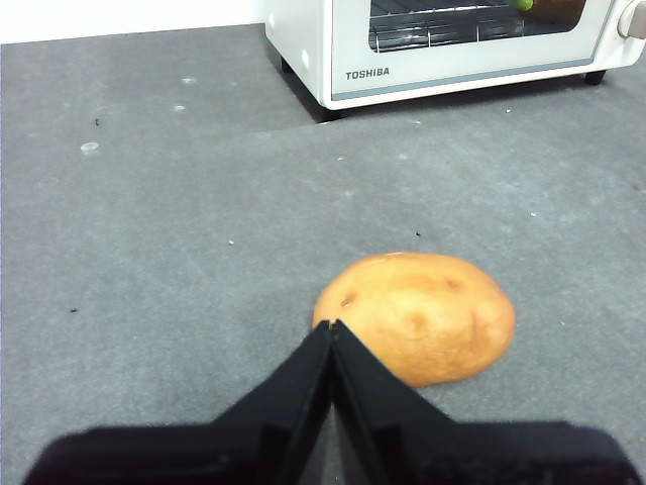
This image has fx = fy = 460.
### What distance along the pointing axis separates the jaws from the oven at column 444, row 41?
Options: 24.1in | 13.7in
13.7in

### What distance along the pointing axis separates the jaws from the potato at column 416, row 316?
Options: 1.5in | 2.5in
2.5in

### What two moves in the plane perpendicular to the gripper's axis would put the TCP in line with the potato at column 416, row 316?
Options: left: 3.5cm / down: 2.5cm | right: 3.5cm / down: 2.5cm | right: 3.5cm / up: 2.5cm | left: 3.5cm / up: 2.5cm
right: 3.5cm / down: 2.5cm

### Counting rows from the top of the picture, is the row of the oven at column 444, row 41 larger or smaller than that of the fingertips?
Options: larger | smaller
smaller

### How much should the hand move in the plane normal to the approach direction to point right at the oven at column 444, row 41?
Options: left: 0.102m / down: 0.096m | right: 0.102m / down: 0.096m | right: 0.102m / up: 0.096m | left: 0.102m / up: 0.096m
right: 0.102m / up: 0.096m

